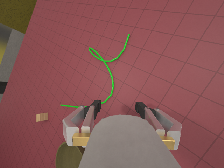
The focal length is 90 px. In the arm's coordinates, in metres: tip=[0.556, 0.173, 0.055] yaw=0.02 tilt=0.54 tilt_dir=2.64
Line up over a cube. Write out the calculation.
Cube: pixel (41, 116)
Where the gripper would land: (126, 103)
Offset right in the image ~ -0.320 m
Offset up in the image ~ -0.072 m
Image right, in the arm's axes = (cos(yaw), sin(yaw)) = (cos(0.02), sin(0.02)) = (1.000, 0.020)
Image up, in the arm's axes = (-sin(yaw), cos(yaw)) = (-0.020, 1.000)
Move = offset right * image right + offset up * image up = -0.320 * (1.000, 0.020) + (-0.072) * (-0.020, 1.000) = (-0.319, -0.078) m
New position = tip + move = (0.556, 0.173) + (-0.319, -0.078) = (0.237, 0.095) m
Length of the move = sqrt((-0.319)**2 + (-0.078)**2) = 0.328 m
Lined up to begin with (within 0.02 m)? 0.328 >= 0.02, so no
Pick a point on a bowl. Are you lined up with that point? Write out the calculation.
Bowl: pixel (68, 156)
Where the gripper would land: (126, 103)
Offset right in the image ~ -0.167 m
Offset up in the image ~ -0.162 m
Image right, in the arm's axes = (cos(yaw), sin(yaw)) = (cos(0.02), sin(0.02)) = (1.000, 0.020)
Image up, in the arm's axes = (-sin(yaw), cos(yaw)) = (-0.020, 1.000)
Move = offset right * image right + offset up * image up = -0.167 * (1.000, 0.020) + (-0.162) * (-0.020, 1.000) = (-0.164, -0.165) m
New position = tip + move = (0.556, 0.173) + (-0.164, -0.165) = (0.392, 0.008) m
Length of the move = sqrt((-0.164)**2 + (-0.165)**2) = 0.233 m
Lined up (within 0.02 m)? 0.233 >= 0.02, so no
